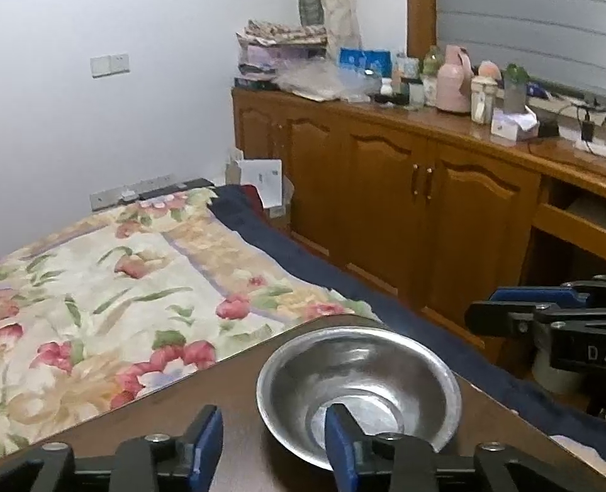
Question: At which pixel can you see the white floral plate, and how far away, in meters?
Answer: not in view

Question: Where in the image can you see a floral cover?
Answer: (21,323)

Question: Calculate the distance from the spot at (591,5) to the spot at (348,143). Report lengths in meters. Digits only.
Answer: 1.0

Question: At which pixel can you see the dark wooden table, and how far away, in meters?
Answer: (122,418), 0.3m

